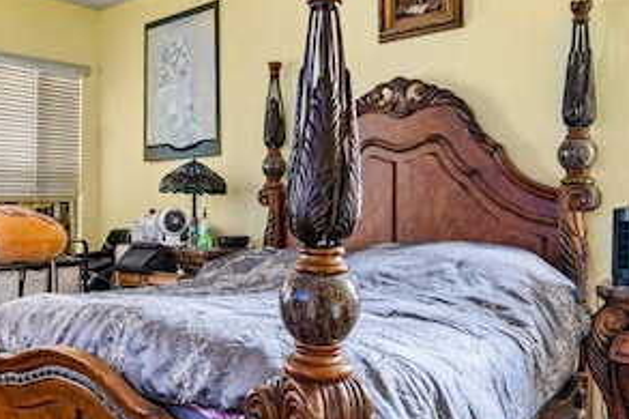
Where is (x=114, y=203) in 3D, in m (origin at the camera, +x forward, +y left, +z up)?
(5.21, 1.78, 0.06)

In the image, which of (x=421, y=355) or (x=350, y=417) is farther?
(x=421, y=355)

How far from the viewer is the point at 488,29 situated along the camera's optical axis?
10.8 ft

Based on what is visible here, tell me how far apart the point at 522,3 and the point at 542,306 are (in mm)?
1569

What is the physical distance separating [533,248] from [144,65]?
11.0ft

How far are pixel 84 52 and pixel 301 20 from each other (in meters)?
2.29

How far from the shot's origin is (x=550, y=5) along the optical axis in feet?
10.2

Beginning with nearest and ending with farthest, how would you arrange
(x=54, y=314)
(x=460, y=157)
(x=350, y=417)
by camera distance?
(x=350, y=417) → (x=54, y=314) → (x=460, y=157)

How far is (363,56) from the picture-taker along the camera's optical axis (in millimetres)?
3735

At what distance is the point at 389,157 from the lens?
11.5 feet

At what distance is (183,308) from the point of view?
6.64 ft

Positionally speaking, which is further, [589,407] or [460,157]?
[460,157]

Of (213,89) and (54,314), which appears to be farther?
(213,89)

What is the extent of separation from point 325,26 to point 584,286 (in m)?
2.13

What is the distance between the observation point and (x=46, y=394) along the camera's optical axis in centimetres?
197

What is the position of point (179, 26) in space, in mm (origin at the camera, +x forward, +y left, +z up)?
(4649, 1080, 1446)

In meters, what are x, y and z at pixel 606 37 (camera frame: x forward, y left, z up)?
(2.97, -1.30, 0.79)

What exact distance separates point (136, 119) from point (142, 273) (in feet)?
5.03

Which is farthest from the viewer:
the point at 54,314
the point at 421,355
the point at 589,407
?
the point at 589,407

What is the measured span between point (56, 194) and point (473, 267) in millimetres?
3766

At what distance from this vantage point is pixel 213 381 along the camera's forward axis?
1.60 metres

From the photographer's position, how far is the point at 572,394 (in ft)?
9.29

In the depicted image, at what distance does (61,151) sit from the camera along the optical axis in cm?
504
